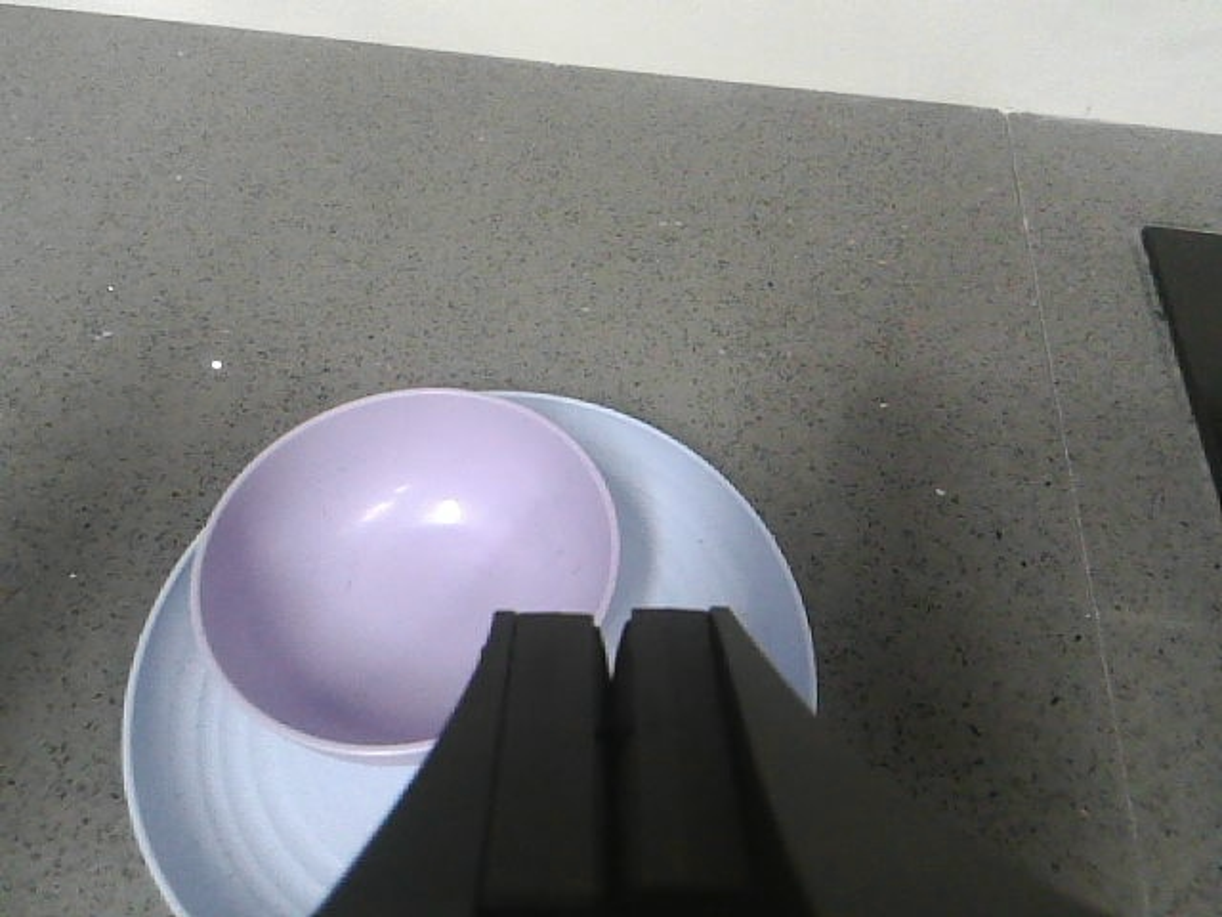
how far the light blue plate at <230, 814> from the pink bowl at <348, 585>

roughly 8.1cm

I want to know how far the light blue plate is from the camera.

roughly 29.8cm

